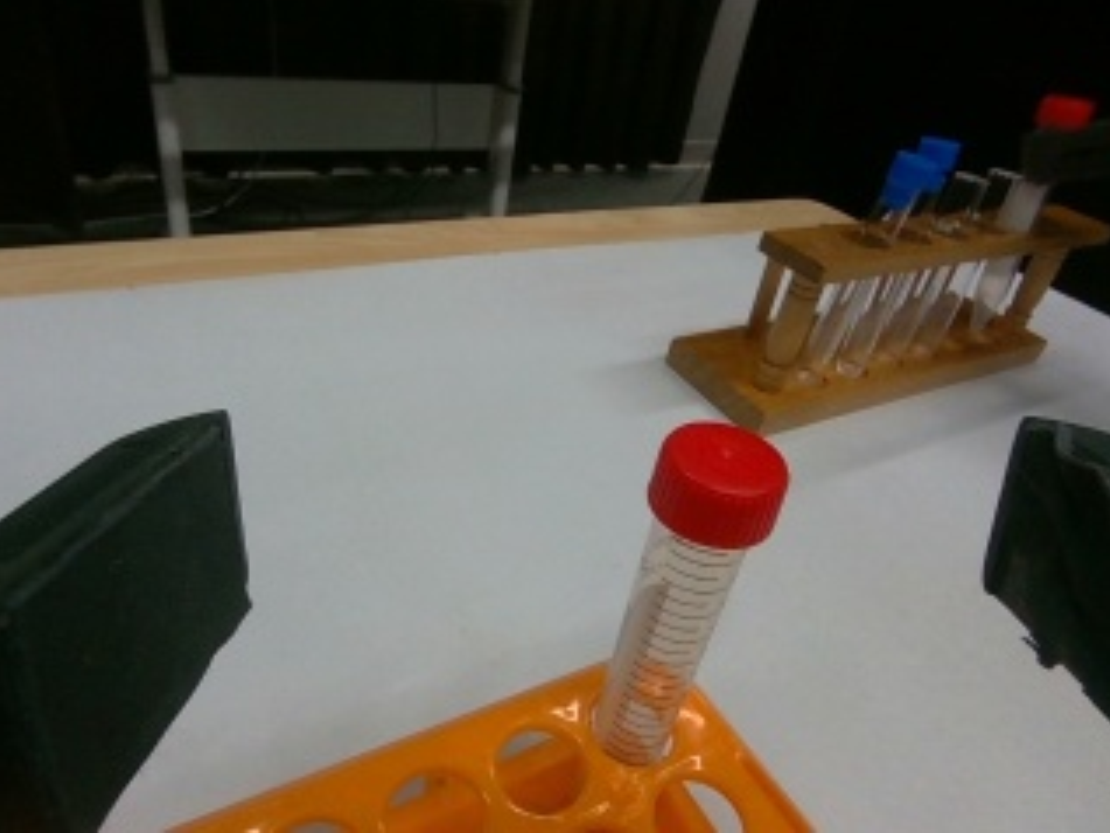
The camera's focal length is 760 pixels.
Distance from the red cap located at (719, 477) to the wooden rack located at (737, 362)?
About 26.0 cm apart.
